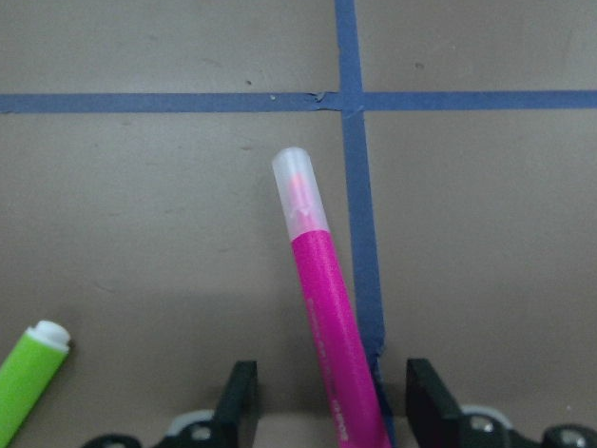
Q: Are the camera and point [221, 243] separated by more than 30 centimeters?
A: No
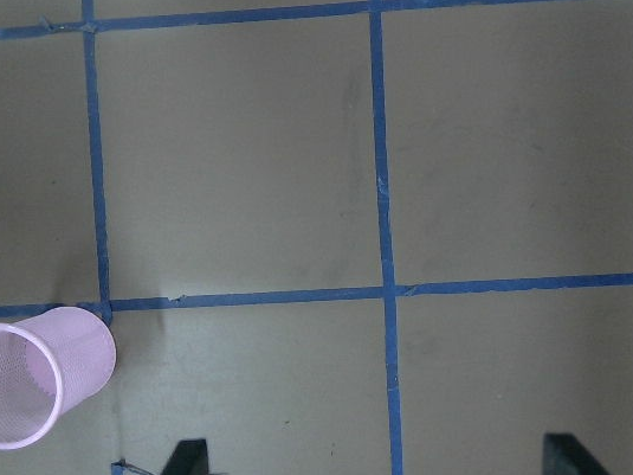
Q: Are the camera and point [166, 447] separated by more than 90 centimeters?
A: No
